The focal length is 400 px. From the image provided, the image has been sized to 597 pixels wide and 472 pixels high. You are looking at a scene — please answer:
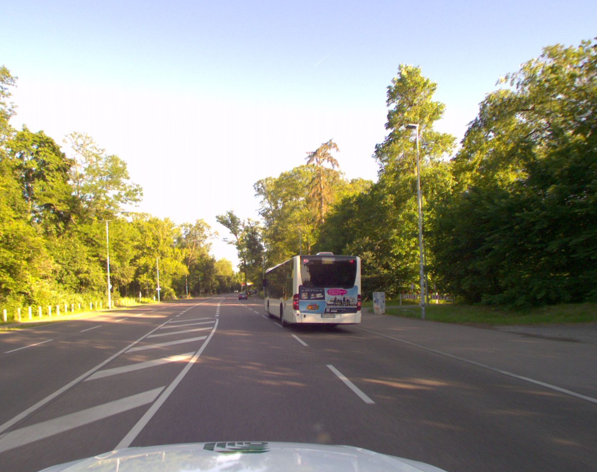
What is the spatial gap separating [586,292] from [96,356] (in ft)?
69.6

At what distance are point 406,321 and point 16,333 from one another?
17527 mm

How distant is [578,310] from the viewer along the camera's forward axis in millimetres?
17974

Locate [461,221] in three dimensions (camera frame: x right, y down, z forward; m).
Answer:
(8.85, -0.63, 24.54)

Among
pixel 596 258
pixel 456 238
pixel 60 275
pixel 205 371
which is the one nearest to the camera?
pixel 205 371

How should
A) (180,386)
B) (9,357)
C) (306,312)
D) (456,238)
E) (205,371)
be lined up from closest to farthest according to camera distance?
(180,386), (205,371), (9,357), (306,312), (456,238)

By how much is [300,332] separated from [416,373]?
301 inches

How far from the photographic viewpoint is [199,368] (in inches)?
293

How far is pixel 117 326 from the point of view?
655 inches

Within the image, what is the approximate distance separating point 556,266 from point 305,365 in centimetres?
1978

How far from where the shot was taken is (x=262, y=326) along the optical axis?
1718 centimetres

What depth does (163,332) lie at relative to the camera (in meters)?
14.0

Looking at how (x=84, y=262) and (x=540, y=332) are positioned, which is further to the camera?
(x=84, y=262)

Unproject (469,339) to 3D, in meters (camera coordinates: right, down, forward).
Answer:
(5.09, 3.19, 12.88)

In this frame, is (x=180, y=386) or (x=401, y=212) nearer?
(x=180, y=386)

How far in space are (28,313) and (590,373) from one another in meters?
31.4

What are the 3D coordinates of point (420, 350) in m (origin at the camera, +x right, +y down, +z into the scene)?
(3.00, 2.89, 10.40)

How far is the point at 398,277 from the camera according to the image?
4124 centimetres

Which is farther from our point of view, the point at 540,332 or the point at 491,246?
the point at 491,246

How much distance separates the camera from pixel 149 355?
891 cm

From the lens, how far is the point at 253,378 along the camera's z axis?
22.0 ft

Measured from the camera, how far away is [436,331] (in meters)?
15.3

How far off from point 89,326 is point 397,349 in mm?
13844
